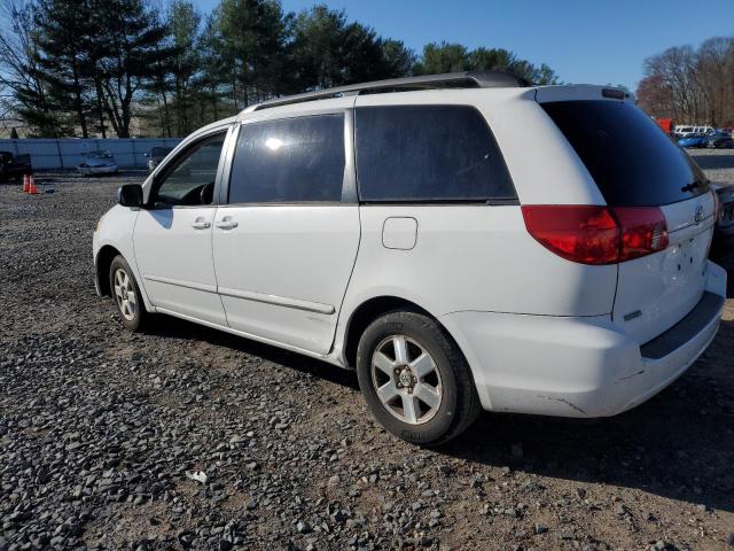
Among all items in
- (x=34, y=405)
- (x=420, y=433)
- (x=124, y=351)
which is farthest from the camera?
(x=124, y=351)

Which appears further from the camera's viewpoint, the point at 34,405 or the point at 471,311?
the point at 34,405

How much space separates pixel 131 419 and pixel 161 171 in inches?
80.4

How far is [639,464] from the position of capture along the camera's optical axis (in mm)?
2955

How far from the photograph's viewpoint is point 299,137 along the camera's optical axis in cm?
367

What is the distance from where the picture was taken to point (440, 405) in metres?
2.95

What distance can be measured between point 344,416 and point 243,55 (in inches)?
1791

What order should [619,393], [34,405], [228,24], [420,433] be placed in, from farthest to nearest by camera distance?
1. [228,24]
2. [34,405]
3. [420,433]
4. [619,393]

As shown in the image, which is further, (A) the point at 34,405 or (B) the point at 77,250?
(B) the point at 77,250

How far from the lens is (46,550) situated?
2453 mm

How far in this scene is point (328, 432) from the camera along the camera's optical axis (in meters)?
3.38

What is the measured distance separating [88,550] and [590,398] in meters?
2.21

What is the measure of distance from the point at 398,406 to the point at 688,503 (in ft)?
4.67

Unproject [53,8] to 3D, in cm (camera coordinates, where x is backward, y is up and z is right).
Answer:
(-4125, 1864, -2193)

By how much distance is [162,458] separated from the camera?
3.13 meters

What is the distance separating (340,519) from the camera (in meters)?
2.61

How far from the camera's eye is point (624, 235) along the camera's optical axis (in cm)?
249

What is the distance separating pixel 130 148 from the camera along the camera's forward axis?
42.1 meters

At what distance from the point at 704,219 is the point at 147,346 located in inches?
163

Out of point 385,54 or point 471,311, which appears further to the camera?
point 385,54

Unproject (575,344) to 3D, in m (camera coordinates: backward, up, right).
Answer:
(-2.50, -0.29, 0.88)

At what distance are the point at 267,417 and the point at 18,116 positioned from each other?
5146cm

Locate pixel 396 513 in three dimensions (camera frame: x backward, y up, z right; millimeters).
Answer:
(-2633, -1062, 130)
